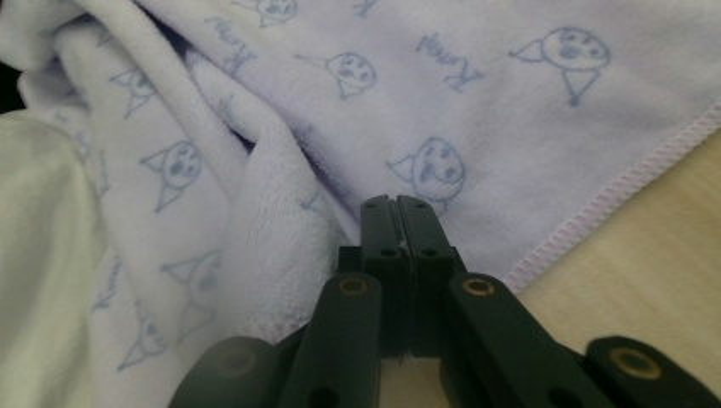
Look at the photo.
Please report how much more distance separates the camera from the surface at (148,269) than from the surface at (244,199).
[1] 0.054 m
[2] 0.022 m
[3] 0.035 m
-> [2]
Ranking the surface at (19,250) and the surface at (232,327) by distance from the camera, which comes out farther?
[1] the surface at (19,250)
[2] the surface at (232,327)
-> [1]
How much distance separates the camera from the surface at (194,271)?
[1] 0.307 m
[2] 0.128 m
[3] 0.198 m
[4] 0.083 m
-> [2]
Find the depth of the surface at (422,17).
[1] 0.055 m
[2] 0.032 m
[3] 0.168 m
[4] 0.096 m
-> [3]
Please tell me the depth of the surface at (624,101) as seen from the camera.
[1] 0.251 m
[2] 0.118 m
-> [2]
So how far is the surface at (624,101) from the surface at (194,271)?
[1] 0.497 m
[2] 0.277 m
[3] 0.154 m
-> [3]
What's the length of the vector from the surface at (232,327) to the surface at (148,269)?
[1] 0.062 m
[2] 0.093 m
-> [1]
